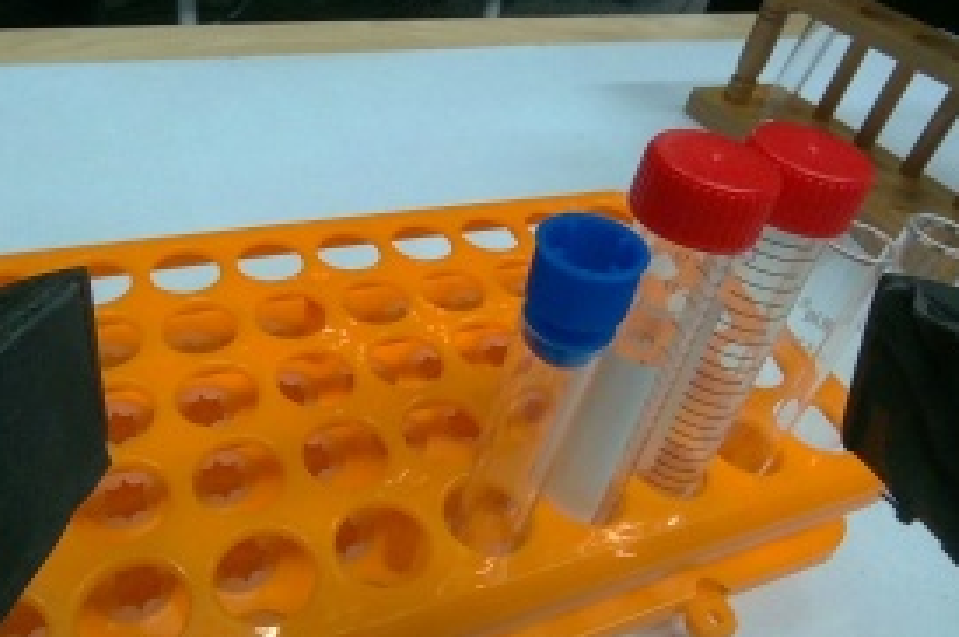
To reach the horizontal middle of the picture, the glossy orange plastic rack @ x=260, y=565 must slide right.
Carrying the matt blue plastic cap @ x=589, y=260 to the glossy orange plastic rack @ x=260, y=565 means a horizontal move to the left in the frame.
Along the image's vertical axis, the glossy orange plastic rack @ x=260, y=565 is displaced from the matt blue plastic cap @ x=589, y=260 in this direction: down.
